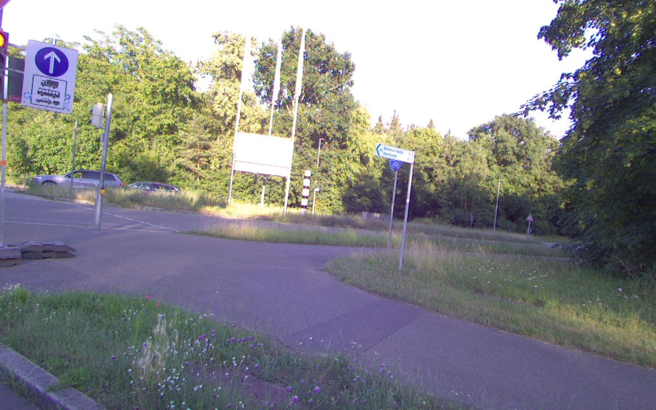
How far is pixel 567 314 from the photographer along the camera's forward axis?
21.2 feet

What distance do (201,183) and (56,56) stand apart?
40.1 m

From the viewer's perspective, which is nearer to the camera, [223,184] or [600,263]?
[600,263]

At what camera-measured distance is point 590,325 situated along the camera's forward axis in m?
5.94

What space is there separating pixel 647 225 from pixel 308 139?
39.9m

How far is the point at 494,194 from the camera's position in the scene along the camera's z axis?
6993cm

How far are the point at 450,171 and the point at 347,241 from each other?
5637 centimetres

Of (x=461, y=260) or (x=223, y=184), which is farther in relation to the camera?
(x=223, y=184)

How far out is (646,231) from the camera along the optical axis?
9.02 metres

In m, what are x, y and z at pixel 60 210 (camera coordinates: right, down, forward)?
(-9.64, 0.19, 15.02)

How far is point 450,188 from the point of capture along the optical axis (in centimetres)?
6714

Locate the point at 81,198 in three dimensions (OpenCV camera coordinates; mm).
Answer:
(-11035, -280, 18636)

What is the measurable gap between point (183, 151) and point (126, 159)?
28.6 ft

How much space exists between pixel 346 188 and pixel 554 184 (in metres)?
46.4

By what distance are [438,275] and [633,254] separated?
19.4ft

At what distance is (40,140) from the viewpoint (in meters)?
38.1

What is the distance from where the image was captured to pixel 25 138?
125 ft

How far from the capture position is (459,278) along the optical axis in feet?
27.2

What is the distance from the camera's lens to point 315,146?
53737mm

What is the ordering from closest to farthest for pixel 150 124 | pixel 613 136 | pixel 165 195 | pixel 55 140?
1. pixel 613 136
2. pixel 165 195
3. pixel 55 140
4. pixel 150 124

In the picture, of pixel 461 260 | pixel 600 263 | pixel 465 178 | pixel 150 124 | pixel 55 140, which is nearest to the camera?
pixel 461 260

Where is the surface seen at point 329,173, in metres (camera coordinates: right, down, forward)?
(0.25, -3.62, 49.61)

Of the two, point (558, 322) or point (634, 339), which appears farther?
point (558, 322)
